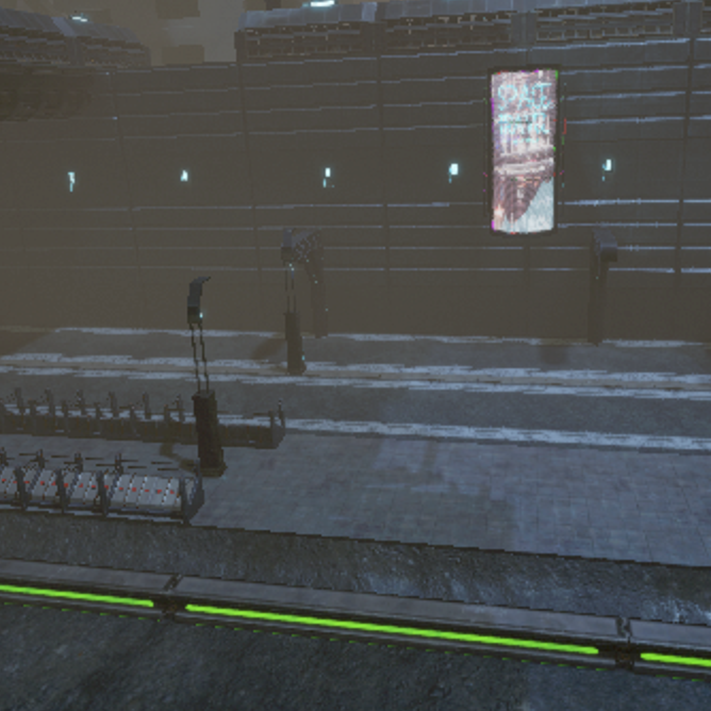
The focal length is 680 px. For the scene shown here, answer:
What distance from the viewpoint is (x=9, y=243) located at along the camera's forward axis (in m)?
33.8

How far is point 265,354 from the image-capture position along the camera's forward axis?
29.5m

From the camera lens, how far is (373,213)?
28.9 metres

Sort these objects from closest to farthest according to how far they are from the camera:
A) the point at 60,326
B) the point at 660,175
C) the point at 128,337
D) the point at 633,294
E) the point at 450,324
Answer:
the point at 660,175
the point at 633,294
the point at 450,324
the point at 128,337
the point at 60,326

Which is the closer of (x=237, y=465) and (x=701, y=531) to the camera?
(x=701, y=531)

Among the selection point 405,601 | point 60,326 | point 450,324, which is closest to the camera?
point 405,601

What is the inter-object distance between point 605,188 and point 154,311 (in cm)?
2147

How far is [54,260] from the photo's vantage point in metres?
33.5

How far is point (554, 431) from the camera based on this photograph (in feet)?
70.2

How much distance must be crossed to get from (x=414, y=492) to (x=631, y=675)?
6713mm

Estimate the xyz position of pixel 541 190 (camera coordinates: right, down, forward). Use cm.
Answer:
(770, -685, 2701)

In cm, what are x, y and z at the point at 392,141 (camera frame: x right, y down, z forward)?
(160, -899, 2753)

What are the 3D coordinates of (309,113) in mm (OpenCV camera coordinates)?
(-1873, -10273, 27943)

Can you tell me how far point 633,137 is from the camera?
25.2m

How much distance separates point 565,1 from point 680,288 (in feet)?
40.4

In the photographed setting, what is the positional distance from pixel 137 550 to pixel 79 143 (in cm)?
2051

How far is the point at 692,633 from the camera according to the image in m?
14.0

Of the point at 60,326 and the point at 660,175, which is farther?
the point at 60,326

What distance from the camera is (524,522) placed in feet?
56.4

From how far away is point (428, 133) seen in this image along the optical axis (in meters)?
27.1

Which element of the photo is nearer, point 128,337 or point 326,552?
point 326,552

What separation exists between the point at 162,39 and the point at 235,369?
1039 inches

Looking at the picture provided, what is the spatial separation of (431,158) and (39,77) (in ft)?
51.7
